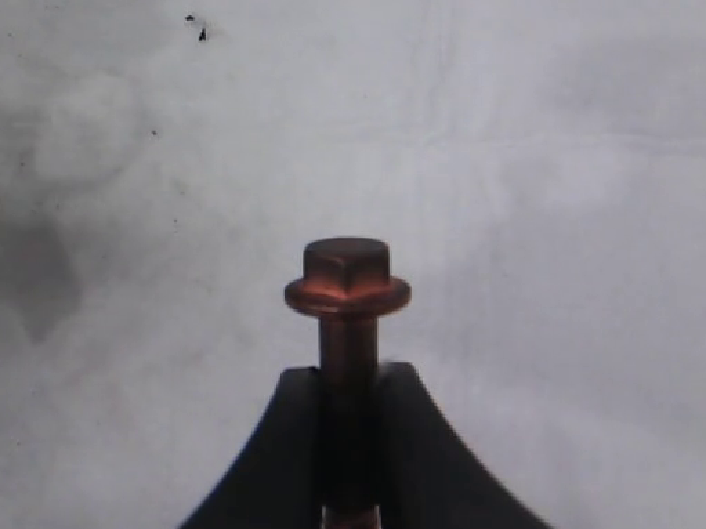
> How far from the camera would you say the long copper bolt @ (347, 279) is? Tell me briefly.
It's 9.5 cm away.
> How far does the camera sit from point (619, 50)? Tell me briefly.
It's 26.0 cm away.
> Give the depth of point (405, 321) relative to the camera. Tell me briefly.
Around 24.9 cm.
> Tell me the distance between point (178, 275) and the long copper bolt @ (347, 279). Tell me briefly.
approx 17.6 cm
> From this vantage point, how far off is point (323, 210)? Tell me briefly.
Roughly 25.8 cm from the viewpoint.
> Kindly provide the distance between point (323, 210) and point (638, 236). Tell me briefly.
Roughly 11.5 cm.
